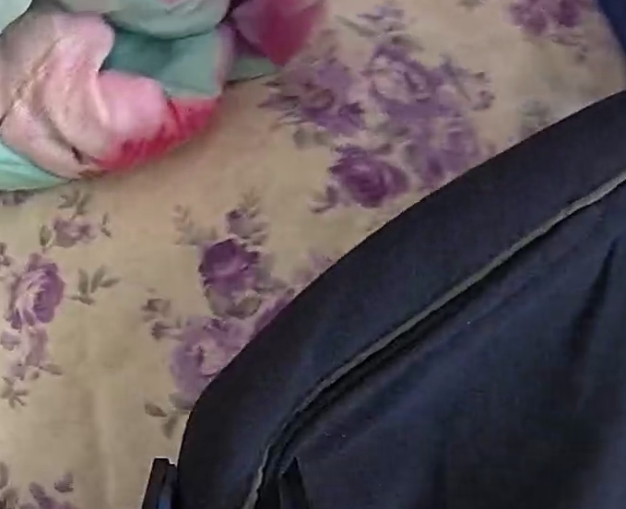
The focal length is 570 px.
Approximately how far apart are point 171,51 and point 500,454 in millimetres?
136

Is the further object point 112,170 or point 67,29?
point 112,170

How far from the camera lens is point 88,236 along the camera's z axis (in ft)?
0.50

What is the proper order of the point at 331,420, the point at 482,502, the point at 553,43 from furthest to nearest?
1. the point at 553,43
2. the point at 482,502
3. the point at 331,420

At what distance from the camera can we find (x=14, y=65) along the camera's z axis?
0.12 m

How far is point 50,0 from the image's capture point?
118 mm

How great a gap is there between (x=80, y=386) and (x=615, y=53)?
0.23m

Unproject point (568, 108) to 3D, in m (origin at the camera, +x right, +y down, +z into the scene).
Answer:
(0.092, -0.054, 0.184)

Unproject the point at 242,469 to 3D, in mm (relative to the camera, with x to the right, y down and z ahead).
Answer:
(-13, 42, 104)

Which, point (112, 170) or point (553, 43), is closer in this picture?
point (112, 170)

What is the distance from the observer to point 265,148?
0.520 ft

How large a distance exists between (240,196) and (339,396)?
67 millimetres

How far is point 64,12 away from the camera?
12.2cm

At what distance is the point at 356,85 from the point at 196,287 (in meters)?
0.08

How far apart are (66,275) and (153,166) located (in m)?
0.04

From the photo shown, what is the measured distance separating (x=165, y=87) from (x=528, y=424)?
0.13m

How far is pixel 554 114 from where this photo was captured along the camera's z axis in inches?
7.16

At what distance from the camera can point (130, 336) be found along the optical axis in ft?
0.47

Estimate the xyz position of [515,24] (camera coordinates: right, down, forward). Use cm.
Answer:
(7.7, -8.7, 19.1)

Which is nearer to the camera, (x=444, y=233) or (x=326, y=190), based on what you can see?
(x=444, y=233)

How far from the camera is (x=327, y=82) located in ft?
0.54

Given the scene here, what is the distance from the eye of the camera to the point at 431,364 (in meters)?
0.12

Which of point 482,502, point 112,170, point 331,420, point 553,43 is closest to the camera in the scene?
point 331,420
